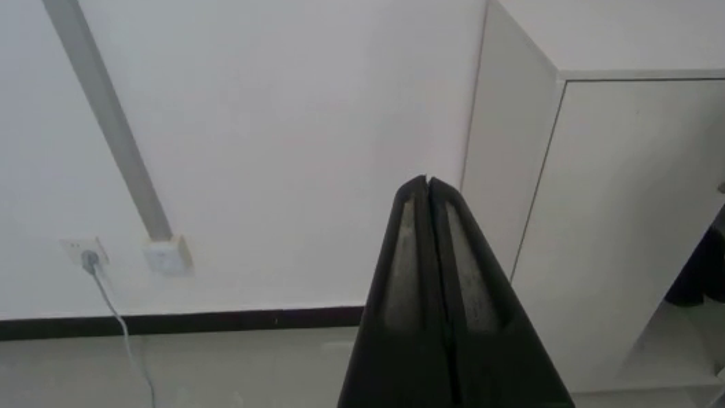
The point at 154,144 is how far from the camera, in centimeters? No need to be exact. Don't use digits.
Seventy-six centimetres
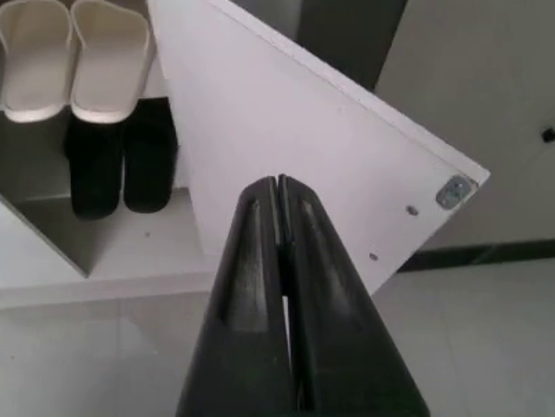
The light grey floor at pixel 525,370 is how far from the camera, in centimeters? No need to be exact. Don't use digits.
One hundred eleven centimetres
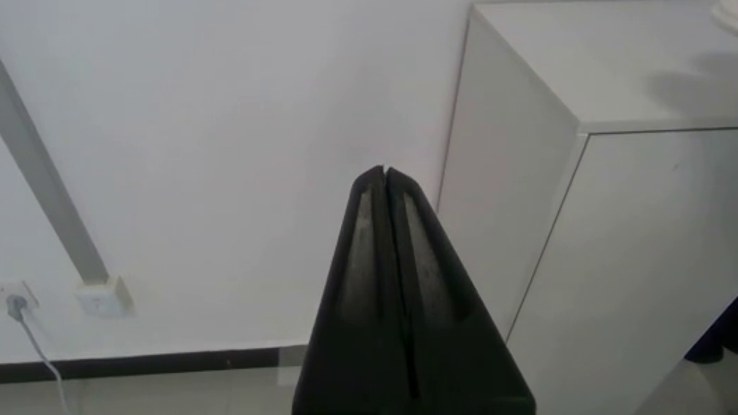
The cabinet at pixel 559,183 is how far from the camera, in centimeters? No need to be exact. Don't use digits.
Thirty-five centimetres
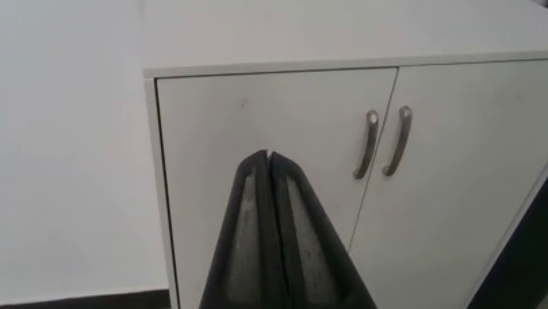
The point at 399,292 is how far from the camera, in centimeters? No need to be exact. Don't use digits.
Seventy-one centimetres
